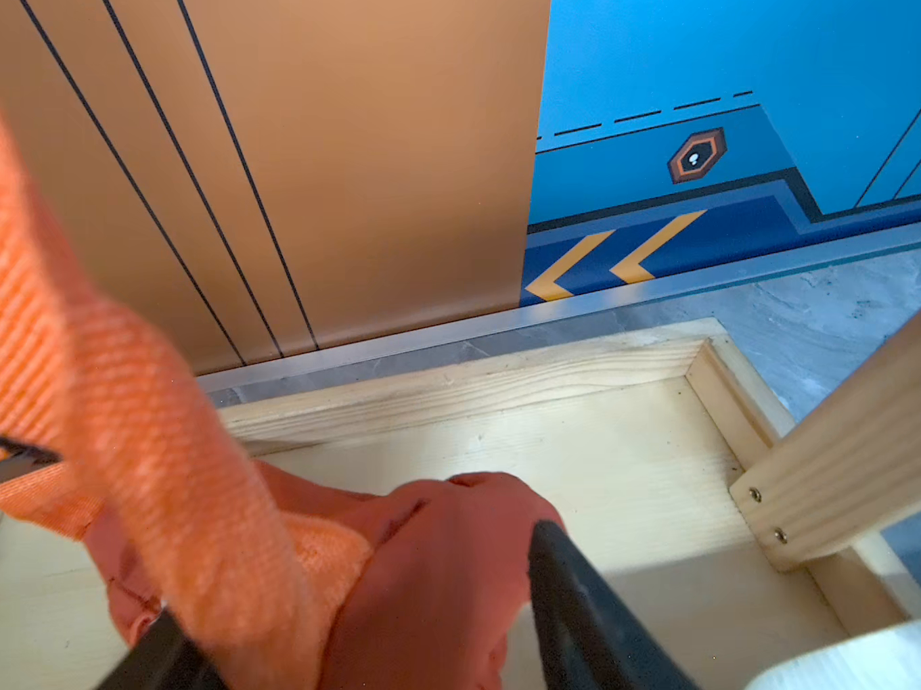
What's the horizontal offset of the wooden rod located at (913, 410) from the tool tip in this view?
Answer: right: 19.9 centimetres
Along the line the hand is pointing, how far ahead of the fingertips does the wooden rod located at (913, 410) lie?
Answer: 7.4 centimetres
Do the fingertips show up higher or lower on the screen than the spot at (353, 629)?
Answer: higher
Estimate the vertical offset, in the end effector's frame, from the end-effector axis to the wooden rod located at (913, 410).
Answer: down: 3.0 centimetres
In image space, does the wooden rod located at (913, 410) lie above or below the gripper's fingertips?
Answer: above
